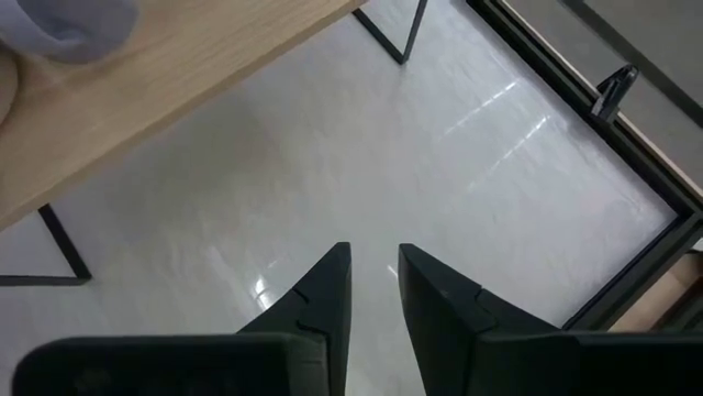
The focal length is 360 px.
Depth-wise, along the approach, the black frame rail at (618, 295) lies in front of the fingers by 193 millimeters.
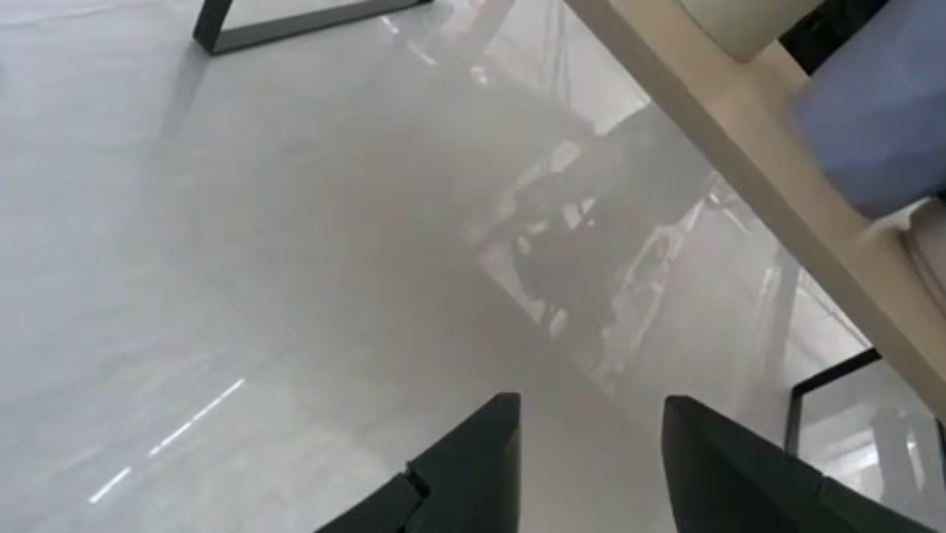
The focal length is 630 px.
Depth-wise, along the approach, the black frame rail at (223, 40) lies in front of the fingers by 193 millimeters.
